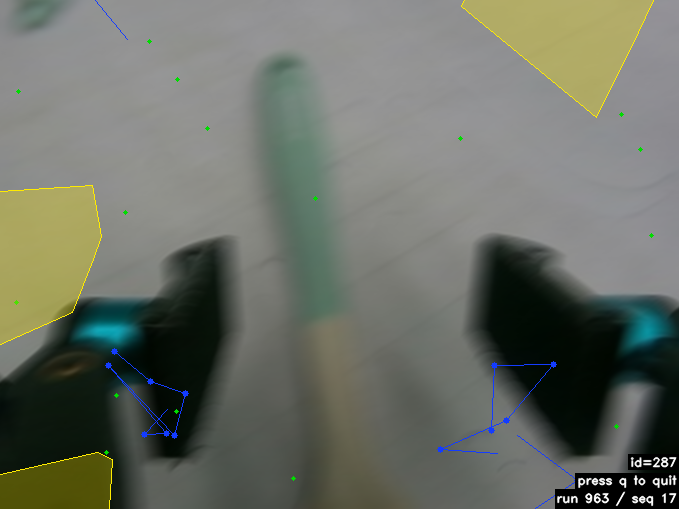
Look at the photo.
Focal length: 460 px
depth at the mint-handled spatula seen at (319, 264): 13.1 centimetres
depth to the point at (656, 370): 6.6 centimetres
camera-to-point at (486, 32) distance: 18.9 centimetres
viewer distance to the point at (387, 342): 12.1 centimetres
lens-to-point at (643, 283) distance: 13.4 centimetres
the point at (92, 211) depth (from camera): 13.7 centimetres
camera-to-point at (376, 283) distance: 12.9 centimetres
